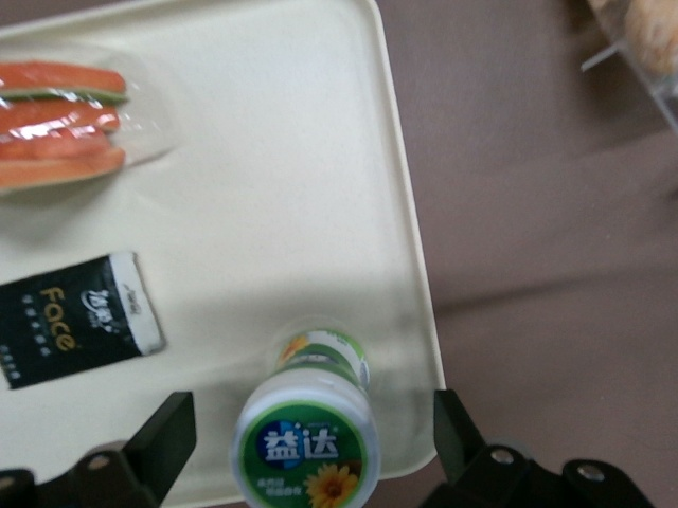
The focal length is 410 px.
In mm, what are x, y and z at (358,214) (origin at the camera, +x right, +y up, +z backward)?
(8, 21, -218)

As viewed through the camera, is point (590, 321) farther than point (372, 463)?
Yes

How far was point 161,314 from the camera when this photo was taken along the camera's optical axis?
22.6 centimetres

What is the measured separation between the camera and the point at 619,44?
0.570 feet

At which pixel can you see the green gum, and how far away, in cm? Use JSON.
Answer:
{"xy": [307, 433], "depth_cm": 13.9}

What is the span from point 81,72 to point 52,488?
0.178m

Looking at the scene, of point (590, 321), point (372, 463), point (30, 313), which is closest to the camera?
point (372, 463)

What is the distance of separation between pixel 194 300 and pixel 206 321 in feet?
0.044

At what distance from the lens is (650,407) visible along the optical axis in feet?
0.733

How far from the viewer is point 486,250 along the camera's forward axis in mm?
219

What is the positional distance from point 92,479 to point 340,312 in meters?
0.145

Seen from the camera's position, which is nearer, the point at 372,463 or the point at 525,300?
the point at 372,463

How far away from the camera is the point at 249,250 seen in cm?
22.2

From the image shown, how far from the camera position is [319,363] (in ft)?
0.525

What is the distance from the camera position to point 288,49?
0.691 ft

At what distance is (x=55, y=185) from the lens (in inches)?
8.69

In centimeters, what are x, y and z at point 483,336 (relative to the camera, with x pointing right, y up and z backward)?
(7.7, -4.5, -22.3)

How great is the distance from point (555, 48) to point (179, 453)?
24.6 centimetres
